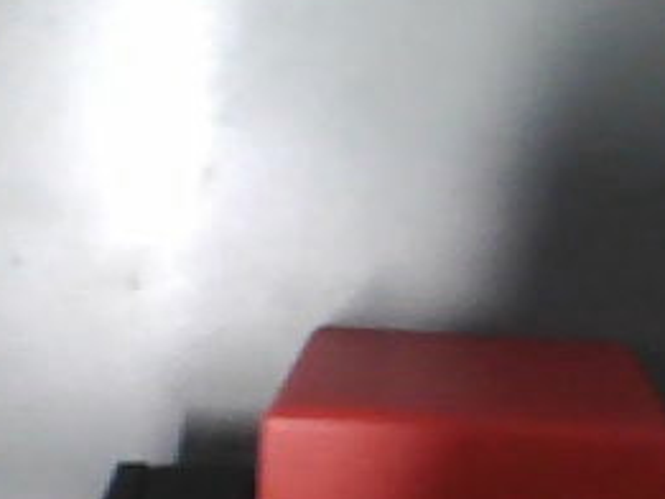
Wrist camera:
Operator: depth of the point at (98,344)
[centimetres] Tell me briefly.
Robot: Seen from the camera, the point at (98,344) lies at a depth of 14.7 centimetres.
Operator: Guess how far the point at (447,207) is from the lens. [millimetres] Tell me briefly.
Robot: The point at (447,207) has a depth from the camera of 140 millimetres.
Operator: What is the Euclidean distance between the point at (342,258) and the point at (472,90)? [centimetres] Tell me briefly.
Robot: The point at (472,90) lies at a distance from the point at (342,258) of about 2.4 centimetres.
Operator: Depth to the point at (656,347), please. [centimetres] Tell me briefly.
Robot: The point at (656,347) is at a depth of 13.8 centimetres.
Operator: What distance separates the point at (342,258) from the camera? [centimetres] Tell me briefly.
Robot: From where the picture was taken, the point at (342,258) is about 14.2 centimetres away.
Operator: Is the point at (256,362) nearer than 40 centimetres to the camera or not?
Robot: Yes.
